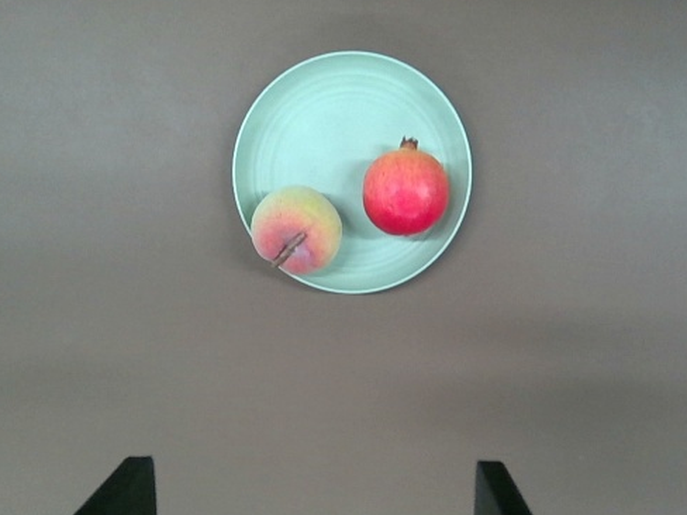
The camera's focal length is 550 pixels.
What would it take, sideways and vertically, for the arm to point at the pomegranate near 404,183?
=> 5.4 centimetres to the right / 10.1 centimetres up.
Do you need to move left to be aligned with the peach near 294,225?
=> Yes.
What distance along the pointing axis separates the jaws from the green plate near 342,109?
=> 38.4 centimetres.
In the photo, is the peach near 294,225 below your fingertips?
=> No.
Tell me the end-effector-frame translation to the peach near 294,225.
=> 4.0 centimetres to the left / 6.5 centimetres up / 31.8 centimetres forward.
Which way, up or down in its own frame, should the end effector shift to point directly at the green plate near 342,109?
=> Up.
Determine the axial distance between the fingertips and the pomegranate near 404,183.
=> 31.0 centimetres.
